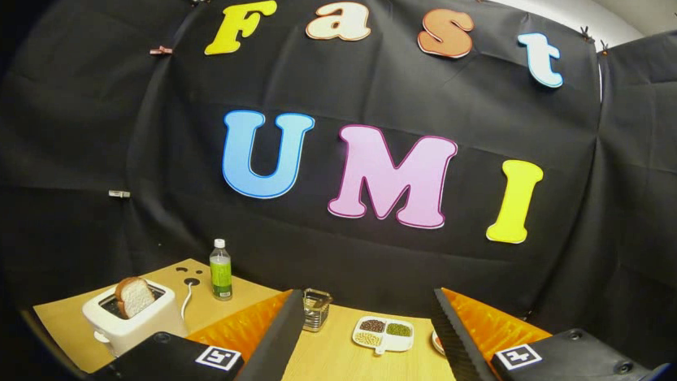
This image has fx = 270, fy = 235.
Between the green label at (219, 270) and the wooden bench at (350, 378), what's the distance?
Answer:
Approximately 18 inches.
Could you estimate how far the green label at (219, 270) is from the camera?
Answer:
Approximately 26 inches.
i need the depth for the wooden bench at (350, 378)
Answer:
Approximately 17 inches.
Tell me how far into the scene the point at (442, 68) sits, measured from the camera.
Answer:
Approximately 28 inches.
